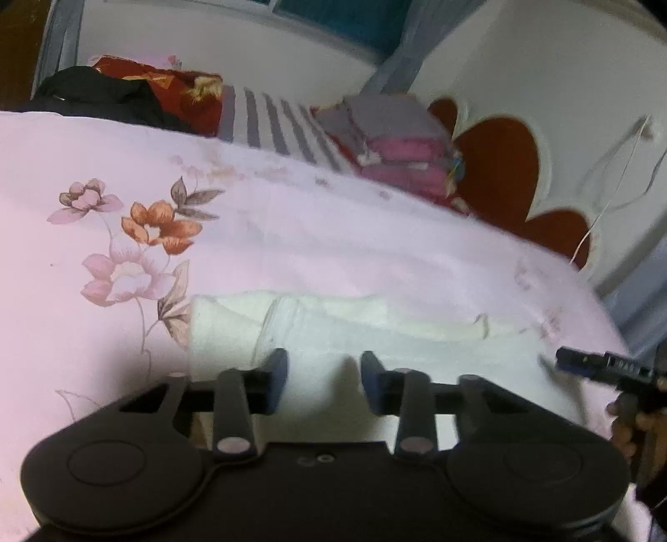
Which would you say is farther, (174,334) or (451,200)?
(451,200)

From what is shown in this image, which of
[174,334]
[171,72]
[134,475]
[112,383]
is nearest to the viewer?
[134,475]

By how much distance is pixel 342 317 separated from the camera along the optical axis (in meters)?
0.18

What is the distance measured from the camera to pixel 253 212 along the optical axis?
221mm

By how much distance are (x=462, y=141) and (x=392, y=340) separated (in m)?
1.49

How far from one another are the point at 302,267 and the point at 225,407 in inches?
5.57

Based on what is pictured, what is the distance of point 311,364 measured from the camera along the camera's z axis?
0.15 meters

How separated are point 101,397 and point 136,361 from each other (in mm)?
25

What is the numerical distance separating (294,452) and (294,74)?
1.60 m

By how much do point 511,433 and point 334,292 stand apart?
0.16 metres

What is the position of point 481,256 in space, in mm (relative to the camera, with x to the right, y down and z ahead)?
(208, -34, 395)

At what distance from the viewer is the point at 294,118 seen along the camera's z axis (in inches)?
46.43

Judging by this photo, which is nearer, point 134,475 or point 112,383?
point 134,475

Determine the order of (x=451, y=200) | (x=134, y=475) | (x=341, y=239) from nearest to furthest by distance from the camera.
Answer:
(x=134, y=475) < (x=341, y=239) < (x=451, y=200)

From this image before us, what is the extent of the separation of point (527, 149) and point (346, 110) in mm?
844

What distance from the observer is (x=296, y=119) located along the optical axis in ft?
3.88

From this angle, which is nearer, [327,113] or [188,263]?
[188,263]

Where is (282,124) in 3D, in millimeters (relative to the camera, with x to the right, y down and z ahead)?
(-200, -613, 1083)

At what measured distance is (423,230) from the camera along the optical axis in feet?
1.15

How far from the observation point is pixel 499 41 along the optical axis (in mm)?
1133

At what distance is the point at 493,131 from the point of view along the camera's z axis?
3.863 ft

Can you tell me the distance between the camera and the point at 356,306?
0.19 meters

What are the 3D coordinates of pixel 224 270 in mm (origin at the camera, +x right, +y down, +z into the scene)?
(-64, -6, 173)
